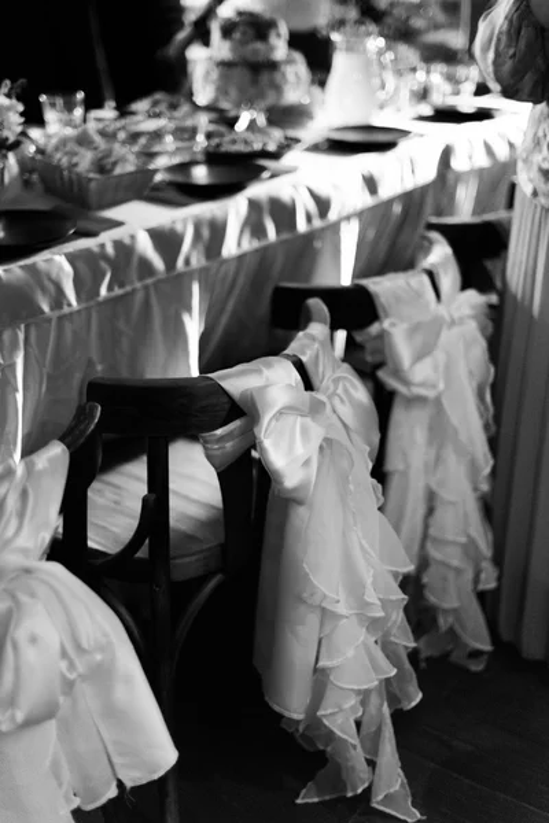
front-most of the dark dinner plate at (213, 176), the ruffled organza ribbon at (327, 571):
ruffled organza ribbon
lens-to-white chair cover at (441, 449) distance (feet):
10.3
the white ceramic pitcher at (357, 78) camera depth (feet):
12.5
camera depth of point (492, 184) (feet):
12.9
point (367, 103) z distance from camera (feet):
12.6
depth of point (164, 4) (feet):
17.9
